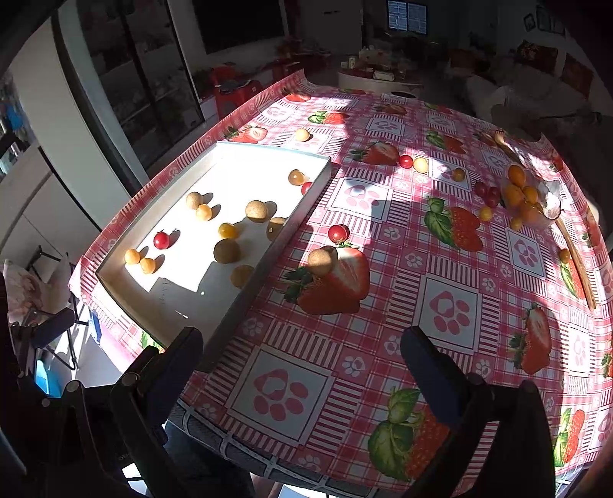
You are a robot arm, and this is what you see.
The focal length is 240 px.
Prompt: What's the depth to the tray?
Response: 23.2 cm.

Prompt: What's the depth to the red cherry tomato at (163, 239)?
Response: 25.6 cm.

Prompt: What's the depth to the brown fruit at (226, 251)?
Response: 23.4 cm.

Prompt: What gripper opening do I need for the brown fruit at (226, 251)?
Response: 2.8 cm.

